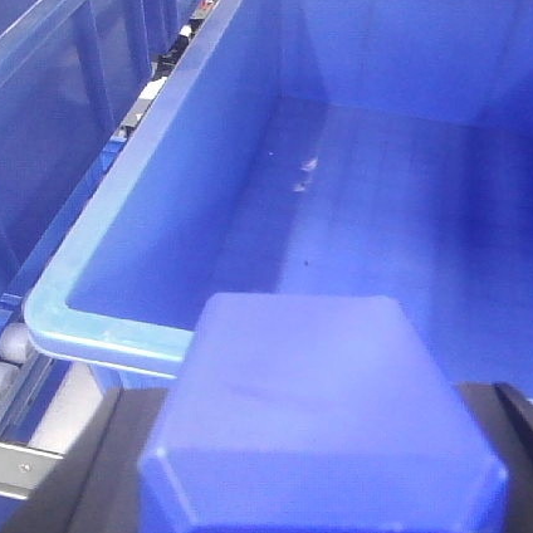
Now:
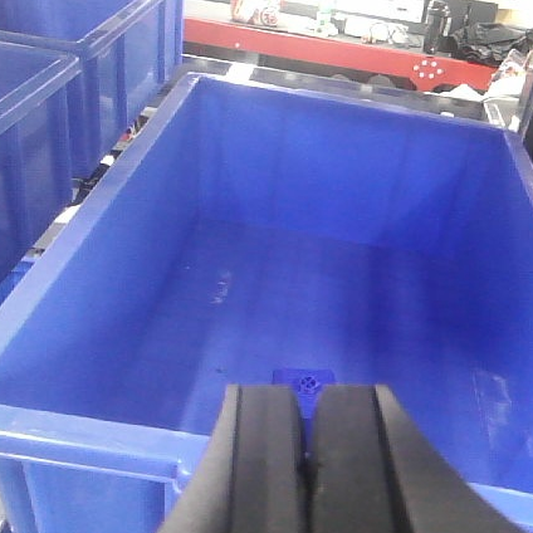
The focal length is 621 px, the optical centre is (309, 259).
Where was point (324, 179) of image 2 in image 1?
[419, 50]
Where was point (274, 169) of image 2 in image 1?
[363, 40]
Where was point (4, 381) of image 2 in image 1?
[94, 287]
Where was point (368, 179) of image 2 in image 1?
[470, 49]
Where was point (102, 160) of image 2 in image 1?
[180, 31]
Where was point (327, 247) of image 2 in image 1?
[419, 128]
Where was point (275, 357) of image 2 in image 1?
[364, 250]
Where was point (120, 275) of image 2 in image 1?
[203, 167]
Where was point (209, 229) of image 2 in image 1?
[292, 110]
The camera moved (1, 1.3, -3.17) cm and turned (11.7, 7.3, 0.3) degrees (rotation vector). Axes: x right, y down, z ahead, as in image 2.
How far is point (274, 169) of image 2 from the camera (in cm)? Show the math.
Same point in image 1: (363, 40)
Lens distortion: small
With the camera's turn undone = (363, 40) rotated by (-11.7, -7.3, -0.3) degrees = (282, 175)
Disparity in x = 282 - 274 = 8 px, too small to triangulate
Estimated depth ≈ 69.8 cm
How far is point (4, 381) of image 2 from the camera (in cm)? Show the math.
Same point in image 1: (94, 287)
Lens distortion: small
With the camera's turn undone = (94, 287) rotated by (-11.7, -7.3, -0.3) degrees = (-8, 424)
Disparity in y = 424 - 381 = 43 px
Pixels from centre = 424 - 259 = 165 px
Depth = (focal length × move down - pixels from centre × move ahead) / disparity = (621 × 1.3 - 165 × (-3.17)) / 43 = (807.3 - (-523.05)) / 43 = 1330.35 / 43 = 30.9 cm
